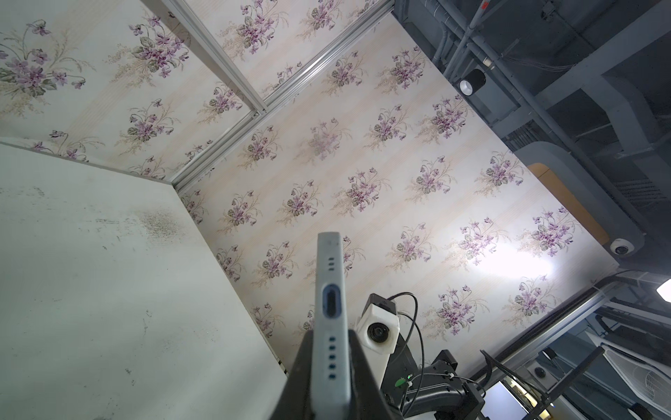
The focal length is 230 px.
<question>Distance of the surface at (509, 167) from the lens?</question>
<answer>0.745 meters.</answer>
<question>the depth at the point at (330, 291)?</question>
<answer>0.081 meters.</answer>
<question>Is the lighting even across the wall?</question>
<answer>No, there's a bright spot</answer>
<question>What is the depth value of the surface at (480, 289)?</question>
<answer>0.721 meters.</answer>
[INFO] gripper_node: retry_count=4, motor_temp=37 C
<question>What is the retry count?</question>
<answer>4</answer>
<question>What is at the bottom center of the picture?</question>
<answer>It is a narrow, light gray upright part with holes and dark pieces on either side, likely part of the gripper.</answer>
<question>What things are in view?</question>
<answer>There are floral-papered wall panels, a pale flat surface, a white camera-like device, cables, metal framing, and overhead pipes and beams.</answer>
